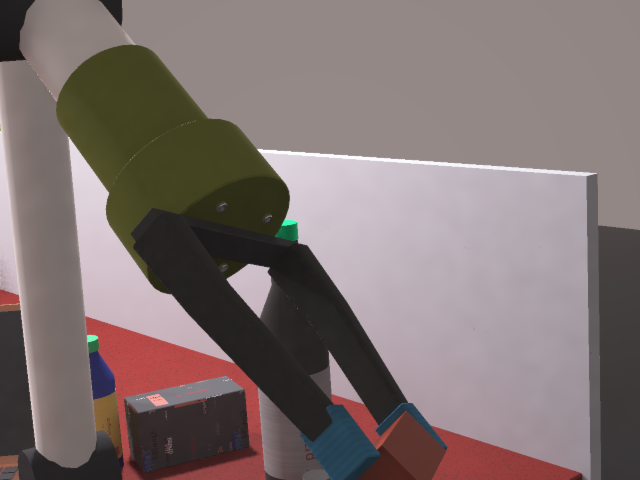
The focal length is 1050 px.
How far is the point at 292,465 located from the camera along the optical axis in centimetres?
107.5

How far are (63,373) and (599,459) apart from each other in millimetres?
630

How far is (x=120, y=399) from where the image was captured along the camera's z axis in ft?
4.822

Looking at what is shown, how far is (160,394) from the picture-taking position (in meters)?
1.259

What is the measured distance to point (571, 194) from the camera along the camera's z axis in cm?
108.6

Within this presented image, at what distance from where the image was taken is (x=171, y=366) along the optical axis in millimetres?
1600

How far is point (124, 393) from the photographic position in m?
1.493

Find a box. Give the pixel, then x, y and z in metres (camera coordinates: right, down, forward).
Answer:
[186,423], at (-0.156, 0.215, 1.231)

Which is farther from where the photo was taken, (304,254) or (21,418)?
(21,418)

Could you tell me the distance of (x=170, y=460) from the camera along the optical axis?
123.0 centimetres

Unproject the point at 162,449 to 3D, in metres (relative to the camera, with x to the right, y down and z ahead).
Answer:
(-0.183, 0.243, 1.223)

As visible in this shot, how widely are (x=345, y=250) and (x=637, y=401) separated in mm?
2027

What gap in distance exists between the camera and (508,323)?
3.873 feet

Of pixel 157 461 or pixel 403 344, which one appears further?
pixel 403 344

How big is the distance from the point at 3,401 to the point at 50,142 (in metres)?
0.614

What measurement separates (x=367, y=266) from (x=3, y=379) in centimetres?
46.6

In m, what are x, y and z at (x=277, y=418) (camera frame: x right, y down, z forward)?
(-0.043, 0.181, 1.069)

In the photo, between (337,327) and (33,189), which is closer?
(337,327)
